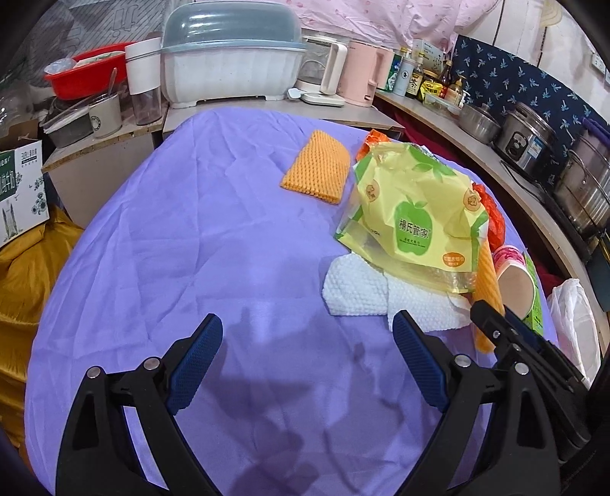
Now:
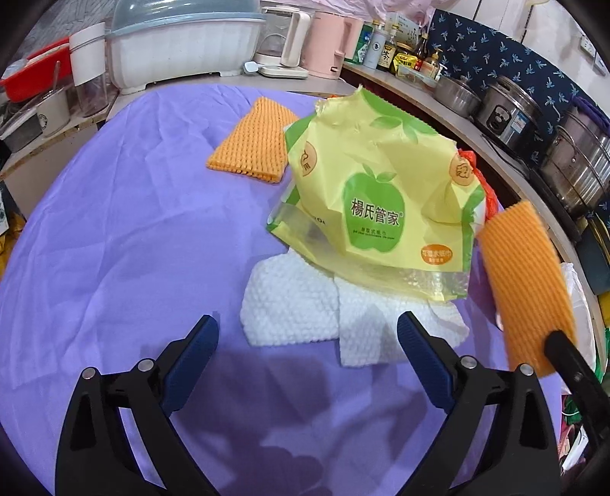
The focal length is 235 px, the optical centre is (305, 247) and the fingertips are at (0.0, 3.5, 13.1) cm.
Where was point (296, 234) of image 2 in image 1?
[357, 241]
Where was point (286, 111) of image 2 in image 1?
[338, 144]
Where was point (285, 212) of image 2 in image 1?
[350, 226]
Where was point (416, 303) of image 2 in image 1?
[438, 294]
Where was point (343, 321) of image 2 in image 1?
[390, 301]
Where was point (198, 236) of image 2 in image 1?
[284, 239]
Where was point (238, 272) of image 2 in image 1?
[316, 265]
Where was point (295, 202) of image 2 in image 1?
[358, 219]
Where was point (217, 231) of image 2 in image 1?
[298, 236]
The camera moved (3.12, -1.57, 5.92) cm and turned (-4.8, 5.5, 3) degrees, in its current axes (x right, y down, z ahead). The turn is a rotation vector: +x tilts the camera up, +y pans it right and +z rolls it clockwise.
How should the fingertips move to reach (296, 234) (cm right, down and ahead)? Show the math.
Match in image 1: (357, 241)
Lens distortion: small
With the camera's turn undone = (357, 241) rotated by (4.8, -5.5, -3) degrees = (333, 219)
Shift in x = 333 − 296 = 37 px
Pixels from centre = 333 − 305 = 28 px
Depth = (focal length × move right − pixels from centre × move ahead) / shift = (235 × 3.12 − 28 × 5.92) / 37 = (733.2 − 165.76) / 37 = 567.44 / 37 = 15.3 cm
Right of the camera = (x − centre x) × depth / focal length = (296 − 305) × 15.3 / 235 = -0.6 cm
Down from the camera = (y − centre y) × depth / focal length = (234 − 247) × 15.3 / 235 = -0.8 cm
Offset = (right, down, depth) − fingertips = (-0.6, -0.8, 15.3) − (0.0, 3.5, 13.1) = (-0.6, -4.3, 2.2) cm
Between the fingers? no
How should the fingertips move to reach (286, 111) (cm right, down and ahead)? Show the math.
Match in image 1: (338, 144)
Lens distortion: too large to triangulate
Depth by eye ≈ 24.5 cm
Right of the camera ≈ -2.3 cm
Down from the camera ≈ -16.1 cm
Offset = (right, down, depth) − fingertips = (-2.3, -16.1, 24.5) − (0.0, 3.5, 13.1) = (-2.3, -19.6, 11.4) cm
Between the fingers? no
